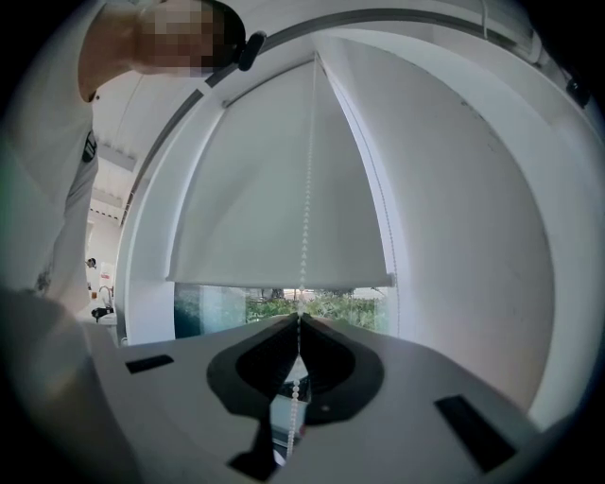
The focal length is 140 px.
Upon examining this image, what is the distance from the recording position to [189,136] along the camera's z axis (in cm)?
55.0

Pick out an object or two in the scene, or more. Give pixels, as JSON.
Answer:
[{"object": "blind", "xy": [273, 190]}]
